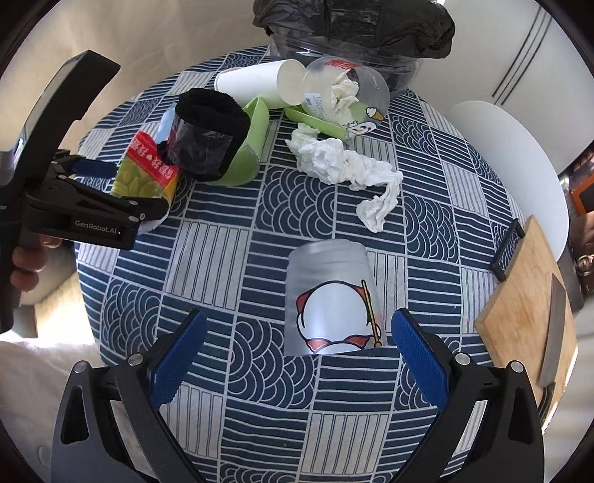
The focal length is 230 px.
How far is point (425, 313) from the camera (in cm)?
18.4
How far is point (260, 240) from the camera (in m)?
0.201
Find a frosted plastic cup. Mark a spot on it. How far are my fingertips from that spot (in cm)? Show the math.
Where the fingertips would meet: pixel (297, 310), depth ≈ 12.9 cm
Frosted plastic cup: pixel (333, 312), depth ≈ 12.0 cm
Ahead = object depth - fingertip depth = 12.0 - 12.9 = -0.9 cm
Right of the fingertips ≈ 1.9 cm
Down from the fingertips ≈ -0.1 cm
Straight-line distance = sqrt(ahead^2 + right^2 + down^2) = sqrt((-0.9)^2 + 1.9^2 + (-0.1)^2) = 2.1 cm
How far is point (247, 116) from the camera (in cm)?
16.6
